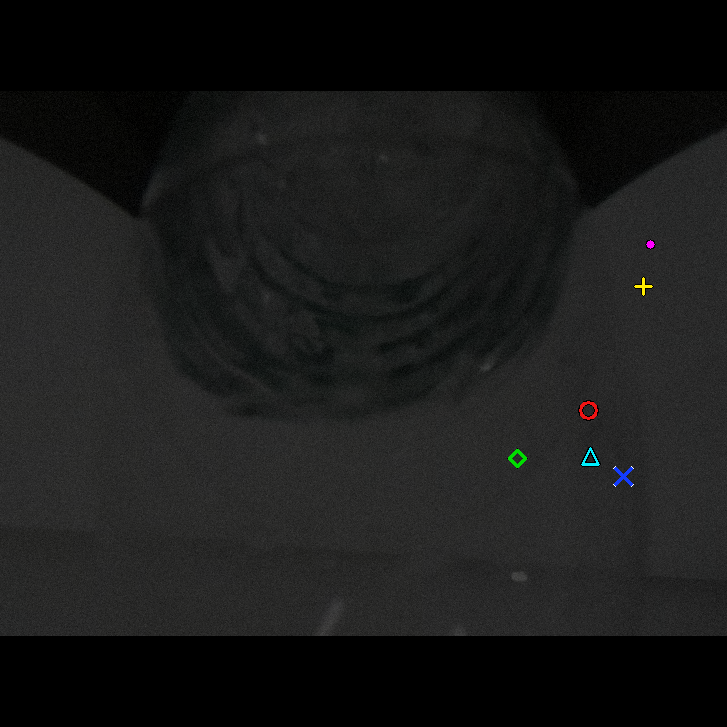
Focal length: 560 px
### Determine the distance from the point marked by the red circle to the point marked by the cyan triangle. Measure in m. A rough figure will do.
0.06

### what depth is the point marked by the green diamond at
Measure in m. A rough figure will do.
0.34

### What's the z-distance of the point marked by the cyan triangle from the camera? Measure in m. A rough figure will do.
0.35

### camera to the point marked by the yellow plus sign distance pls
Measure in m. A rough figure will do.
0.23

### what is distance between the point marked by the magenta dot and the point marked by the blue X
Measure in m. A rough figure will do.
0.22

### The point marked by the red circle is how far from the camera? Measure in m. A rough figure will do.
0.30

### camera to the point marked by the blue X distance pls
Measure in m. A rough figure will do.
0.39

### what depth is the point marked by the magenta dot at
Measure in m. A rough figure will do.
0.21

